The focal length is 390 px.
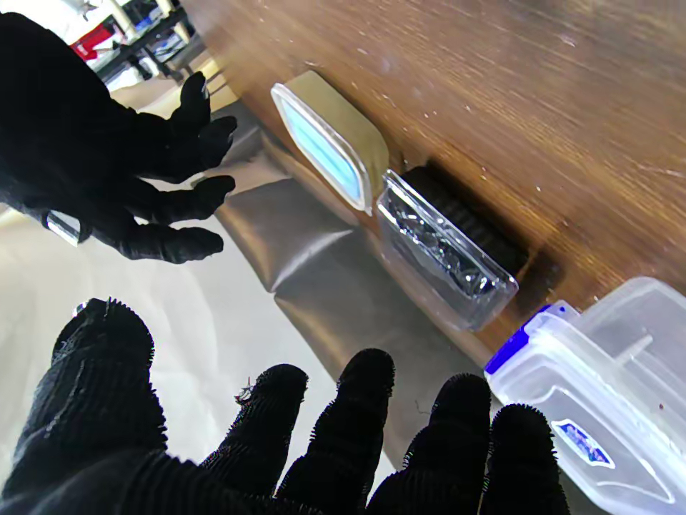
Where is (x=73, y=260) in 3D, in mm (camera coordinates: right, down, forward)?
(-585, 6, 788)

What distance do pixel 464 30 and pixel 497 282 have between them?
0.580ft

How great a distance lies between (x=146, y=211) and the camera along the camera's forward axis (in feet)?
0.76

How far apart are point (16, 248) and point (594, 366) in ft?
3.54

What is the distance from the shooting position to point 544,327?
0.23 metres

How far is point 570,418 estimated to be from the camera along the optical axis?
0.26 metres

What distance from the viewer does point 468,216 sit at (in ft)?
1.11

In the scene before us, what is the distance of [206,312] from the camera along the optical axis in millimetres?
674

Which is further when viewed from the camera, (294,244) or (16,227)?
(16,227)

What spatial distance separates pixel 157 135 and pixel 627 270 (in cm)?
29.3

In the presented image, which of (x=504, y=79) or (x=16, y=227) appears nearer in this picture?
(x=504, y=79)

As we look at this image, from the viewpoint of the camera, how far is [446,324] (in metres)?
0.63

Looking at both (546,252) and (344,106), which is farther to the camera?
(344,106)

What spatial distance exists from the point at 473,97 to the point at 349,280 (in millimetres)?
445

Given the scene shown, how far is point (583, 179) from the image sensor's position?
231 millimetres

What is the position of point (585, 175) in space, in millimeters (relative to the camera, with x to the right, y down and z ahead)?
(130, -44, 227)

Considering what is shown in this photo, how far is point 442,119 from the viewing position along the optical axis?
11.99 inches

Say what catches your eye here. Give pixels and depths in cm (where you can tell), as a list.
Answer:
- clear lid (443,249)
- light-blue lid (325,146): 43.7 cm
